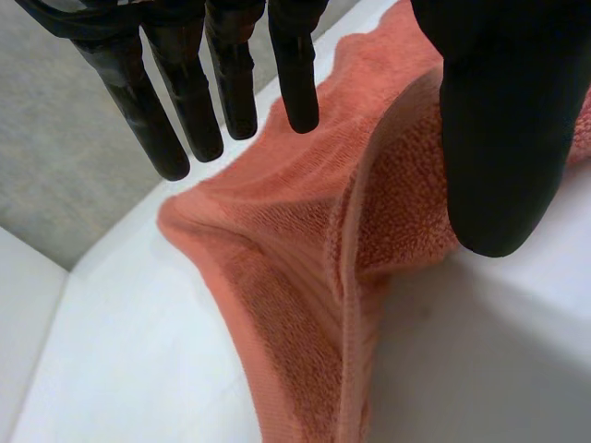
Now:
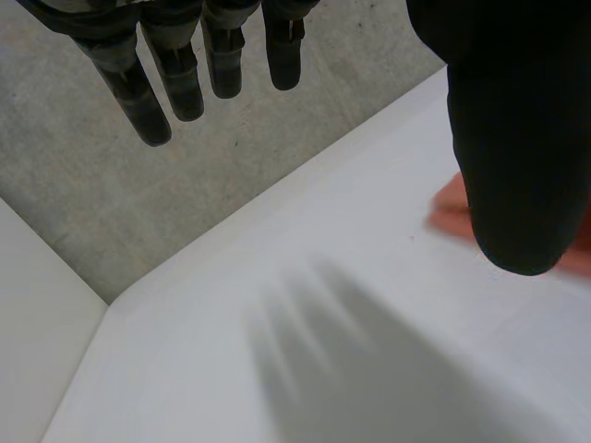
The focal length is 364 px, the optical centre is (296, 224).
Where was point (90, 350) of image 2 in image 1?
[59, 312]
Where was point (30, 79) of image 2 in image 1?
out of view
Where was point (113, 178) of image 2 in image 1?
[46, 139]
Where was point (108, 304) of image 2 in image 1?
[68, 270]
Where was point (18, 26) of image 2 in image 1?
out of view
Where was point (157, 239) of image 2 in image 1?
[108, 198]
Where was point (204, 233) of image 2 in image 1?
[157, 186]
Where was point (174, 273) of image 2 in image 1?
[132, 227]
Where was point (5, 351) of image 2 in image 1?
out of view
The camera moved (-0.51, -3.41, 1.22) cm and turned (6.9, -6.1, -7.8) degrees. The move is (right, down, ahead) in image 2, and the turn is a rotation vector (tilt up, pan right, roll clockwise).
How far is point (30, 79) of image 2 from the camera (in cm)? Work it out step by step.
In image 1: out of view, so can't triangulate
Depth ≈ 55.1 cm
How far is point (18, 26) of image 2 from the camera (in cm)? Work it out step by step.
In image 1: out of view, so can't triangulate
Depth ≈ 53.2 cm
